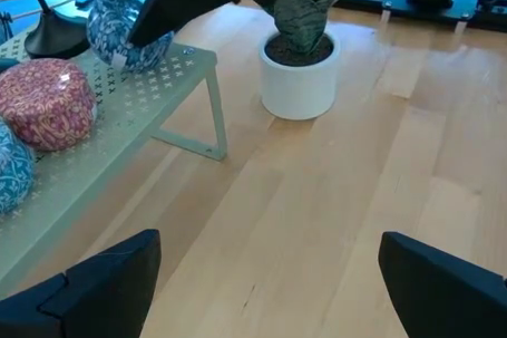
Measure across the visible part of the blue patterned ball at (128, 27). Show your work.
Physical span ≈ 4.9 cm
Edges: (109, 63), (141, 5)
Apparent span = √((141 − 109)² + (63 − 5)²) = 66 px
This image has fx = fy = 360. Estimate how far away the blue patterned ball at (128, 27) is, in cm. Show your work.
Distance from the camera = focal length × physical span / apparent span = 360 × 4.9 / 66 = 26.7 cm
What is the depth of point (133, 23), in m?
0.262
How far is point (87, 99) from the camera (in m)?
0.248
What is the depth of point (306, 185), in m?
0.388
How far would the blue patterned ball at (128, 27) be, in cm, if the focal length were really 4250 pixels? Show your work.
Distance from the camera = focal length × physical span / apparent span = 4250 × 4.9 / 66 = 315.5 cm
